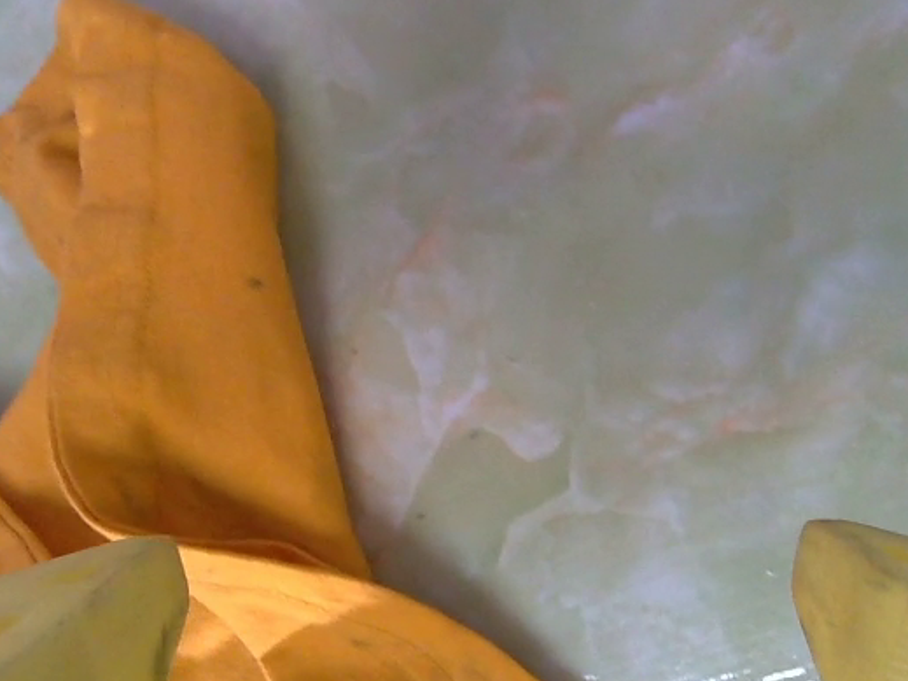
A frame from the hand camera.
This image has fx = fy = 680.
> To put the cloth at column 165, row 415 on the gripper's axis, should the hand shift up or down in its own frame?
Move down.
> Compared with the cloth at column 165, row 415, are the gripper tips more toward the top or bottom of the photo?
The gripper tips are nearer the bottom of the photo than the cloth at column 165, row 415.
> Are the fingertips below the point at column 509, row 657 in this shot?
No.
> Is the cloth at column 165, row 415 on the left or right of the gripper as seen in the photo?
Left!
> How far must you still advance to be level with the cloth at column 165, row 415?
Looks like 6.5 cm.
